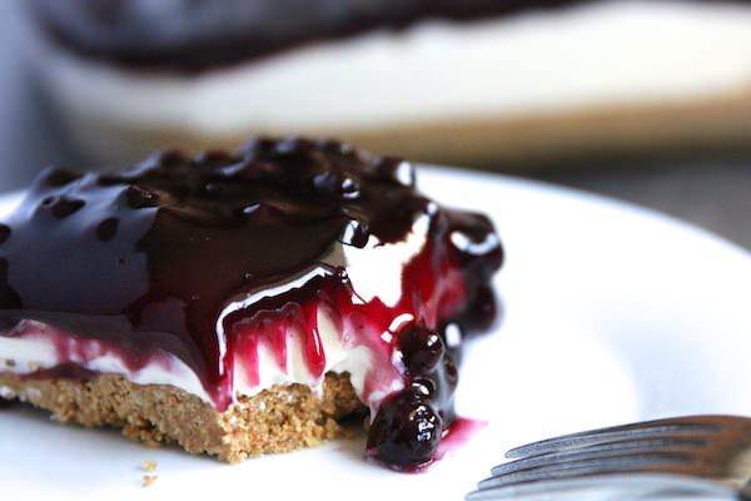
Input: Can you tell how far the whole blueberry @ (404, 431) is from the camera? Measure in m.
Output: 0.238
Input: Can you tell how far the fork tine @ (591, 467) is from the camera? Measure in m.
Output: 0.223
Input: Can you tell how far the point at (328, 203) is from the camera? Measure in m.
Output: 0.255
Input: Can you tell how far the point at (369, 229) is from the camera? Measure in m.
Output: 0.252
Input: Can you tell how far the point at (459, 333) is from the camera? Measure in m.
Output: 0.269
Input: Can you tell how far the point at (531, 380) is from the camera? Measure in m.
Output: 0.262
